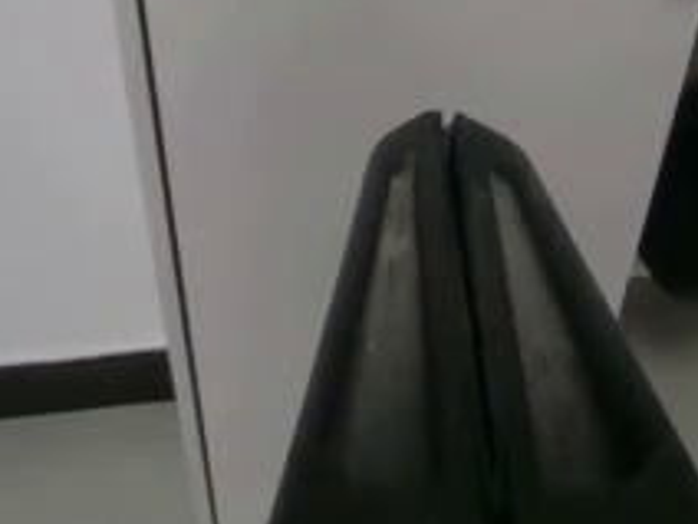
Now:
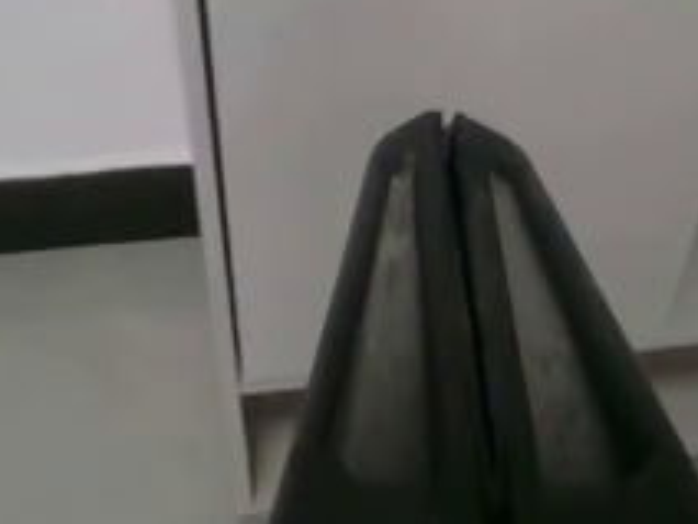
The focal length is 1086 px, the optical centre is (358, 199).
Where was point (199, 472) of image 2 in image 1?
out of view
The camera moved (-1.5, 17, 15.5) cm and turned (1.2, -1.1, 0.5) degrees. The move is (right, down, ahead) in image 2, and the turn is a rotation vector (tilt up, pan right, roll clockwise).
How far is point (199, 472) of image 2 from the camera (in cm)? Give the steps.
In image 1: out of view, so can't triangulate
Depth by eye ≈ 66.5 cm
